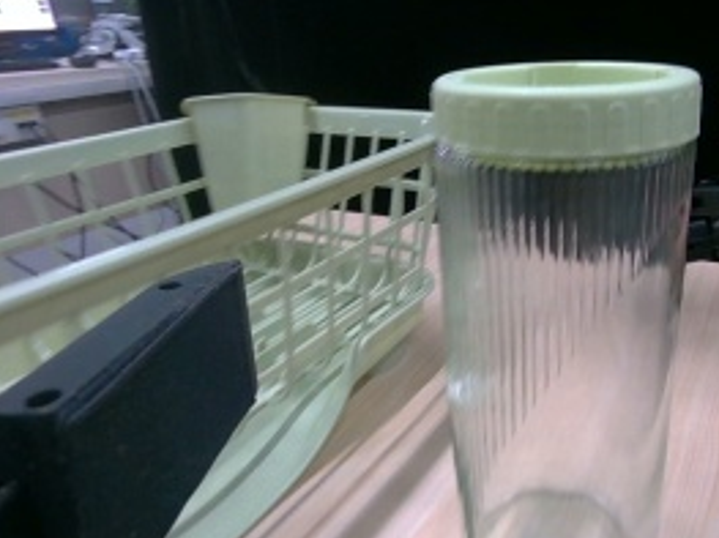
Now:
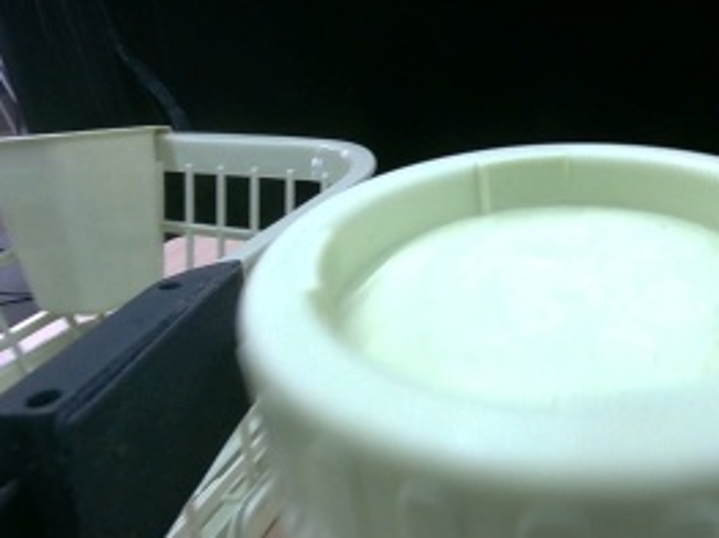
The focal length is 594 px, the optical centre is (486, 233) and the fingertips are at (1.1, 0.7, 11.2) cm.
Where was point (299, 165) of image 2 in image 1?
[410, 128]
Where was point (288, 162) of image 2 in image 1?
[401, 126]
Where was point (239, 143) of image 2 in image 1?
[365, 112]
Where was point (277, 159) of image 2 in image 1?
[393, 124]
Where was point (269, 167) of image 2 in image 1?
[387, 130]
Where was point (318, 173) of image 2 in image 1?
[422, 133]
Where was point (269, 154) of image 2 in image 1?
[387, 120]
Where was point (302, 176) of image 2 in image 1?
[410, 136]
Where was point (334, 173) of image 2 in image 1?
[433, 133]
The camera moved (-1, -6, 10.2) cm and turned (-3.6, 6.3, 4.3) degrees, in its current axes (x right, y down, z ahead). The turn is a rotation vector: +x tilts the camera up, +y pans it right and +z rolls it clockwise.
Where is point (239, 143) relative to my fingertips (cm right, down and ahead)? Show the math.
Match in image 1: (365, 112)
Lens distortion: small
Corrected for the turn = (365, 112) rotated by (3.6, -6.3, -4.3) degrees = (282, 81)
Disparity in y = 81 − 143 = -62 px
Pixels from centre = 81 − 233 = -152 px
Depth = (focal length × move down − pixels from centre × move ahead) ÷ disparity = (594 × (-6) − (-152) × 10.2) ÷ (-62) = (-3564 − (-1550.4)) ÷ (-62) = -2013.6 ÷ (-62) = 32.5 cm
Right of the camera ≈ -13.6 cm
Down from the camera ≈ -5.0 cm
Offset = (right, down, depth) − fingertips = (-13.6, -5.0, 32.5) − (1.1, 0.7, 11.2) = (-14.7, -5.7, 21.3) cm
If I closed now, would that point be between the fingertips? no
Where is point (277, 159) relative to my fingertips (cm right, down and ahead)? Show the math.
Match in image 1: (393, 124)
Lens distortion: small
Corrected for the turn = (393, 124) rotated by (3.6, -6.3, -4.3) degrees = (313, 92)
Disparity in y = 92 − 159 = -67 px
Pixels from centre = 92 − 233 = -141 px
Depth = (focal length × move down − pixels from centre × move ahead) ÷ disparity = (594 × (-6) − (-141) × 10.2) ÷ (-67) = (-3564 − (-1438.2)) ÷ (-67) = -2125.8 ÷ (-67) = 31.7 cm
Right of the camera = (x − centre x) × depth ÷ focal length = (277 − 486) × 31.7 ÷ 594 = -11.2 cm
Down from the camera = (y − centre y) × depth ÷ focal length = (159 − 233) × 31.7 ÷ 594 = -3.9 cm
Offset = (right, down, depth) − fingertips = (-11.2, -3.9, 31.7) − (1.1, 0.7, 11.2) = (-12.3, -4.6, 20.5) cm
If I closed now, would that point be between the fingertips? no
